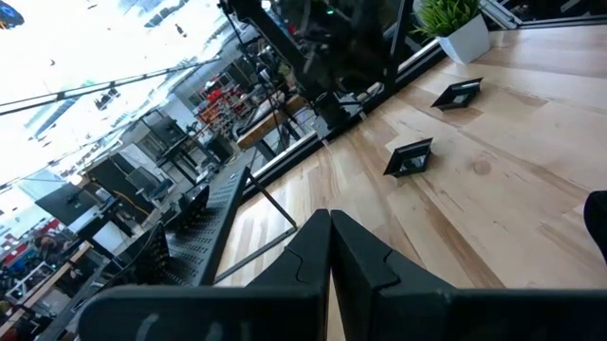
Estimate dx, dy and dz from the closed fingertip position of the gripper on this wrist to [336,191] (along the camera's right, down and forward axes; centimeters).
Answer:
(4.6, 1.6, 46.0)

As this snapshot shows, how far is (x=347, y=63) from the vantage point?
0.476 m

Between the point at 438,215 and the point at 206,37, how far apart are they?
16.184ft

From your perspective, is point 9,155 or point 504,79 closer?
point 504,79

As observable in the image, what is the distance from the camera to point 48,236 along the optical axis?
335.1 cm

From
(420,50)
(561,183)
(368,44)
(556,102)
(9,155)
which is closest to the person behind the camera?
(561,183)

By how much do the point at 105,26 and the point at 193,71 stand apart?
47.61 inches

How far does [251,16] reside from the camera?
0.648 meters

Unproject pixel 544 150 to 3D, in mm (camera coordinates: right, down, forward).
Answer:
(248, -24, 314)

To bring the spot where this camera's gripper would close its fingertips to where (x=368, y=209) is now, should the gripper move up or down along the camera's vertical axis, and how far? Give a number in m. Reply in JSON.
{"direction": "down", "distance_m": 0.035}

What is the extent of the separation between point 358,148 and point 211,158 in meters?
4.300

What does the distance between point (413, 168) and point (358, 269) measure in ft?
1.304

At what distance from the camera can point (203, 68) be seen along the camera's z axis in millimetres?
4623

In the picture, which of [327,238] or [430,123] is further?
[430,123]

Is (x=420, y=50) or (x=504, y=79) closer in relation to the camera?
(x=504, y=79)

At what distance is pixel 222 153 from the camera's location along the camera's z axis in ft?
15.491

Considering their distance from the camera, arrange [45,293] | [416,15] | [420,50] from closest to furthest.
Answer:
1. [416,15]
2. [420,50]
3. [45,293]

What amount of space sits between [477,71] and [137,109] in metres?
4.800

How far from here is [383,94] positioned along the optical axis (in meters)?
0.807

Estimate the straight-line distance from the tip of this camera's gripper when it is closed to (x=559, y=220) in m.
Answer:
0.234

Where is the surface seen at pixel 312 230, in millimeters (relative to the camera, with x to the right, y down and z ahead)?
(2, 16, 86)

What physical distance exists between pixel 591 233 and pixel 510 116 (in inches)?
9.38

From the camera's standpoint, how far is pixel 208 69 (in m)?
4.648

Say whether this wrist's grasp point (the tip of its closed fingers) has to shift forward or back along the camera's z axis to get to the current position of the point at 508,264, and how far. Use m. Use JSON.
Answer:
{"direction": "forward", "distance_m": 0.129}

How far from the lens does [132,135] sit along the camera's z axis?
4.396 metres

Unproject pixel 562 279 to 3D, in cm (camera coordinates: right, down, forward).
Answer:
(17.4, 7.2, 20.5)

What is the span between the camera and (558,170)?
0.282 metres
